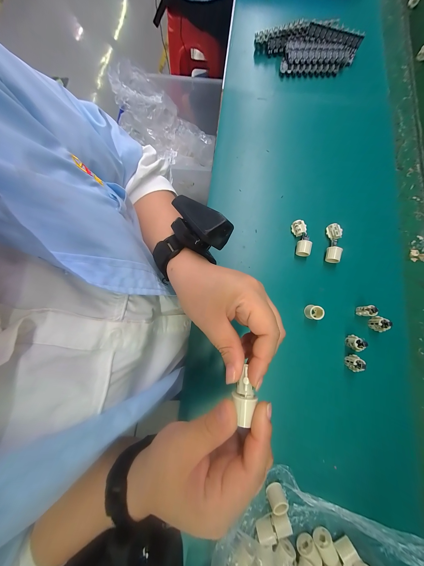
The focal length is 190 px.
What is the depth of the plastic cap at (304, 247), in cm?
27.6
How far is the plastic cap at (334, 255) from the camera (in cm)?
27.6
